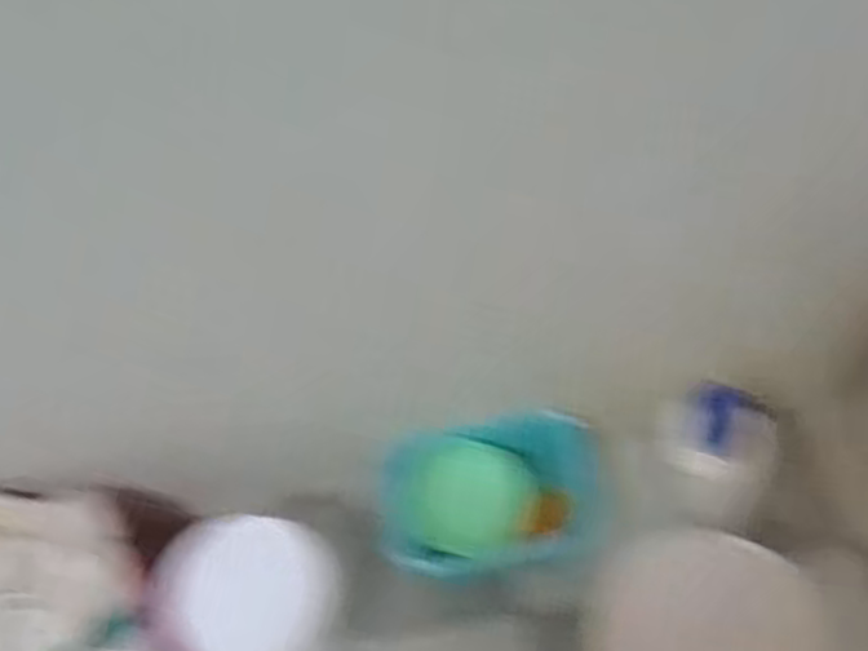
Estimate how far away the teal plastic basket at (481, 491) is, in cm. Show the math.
Edge pixels: (380, 494), (603, 494)
Physical size ≈ 20.6 cm
Size in the image = 603 − 380 = 223 px
Focal length ≈ 1030 px
Depth = focal length × physical size / size in the image = 1030 × 20.6 / 223 = 95.1 cm
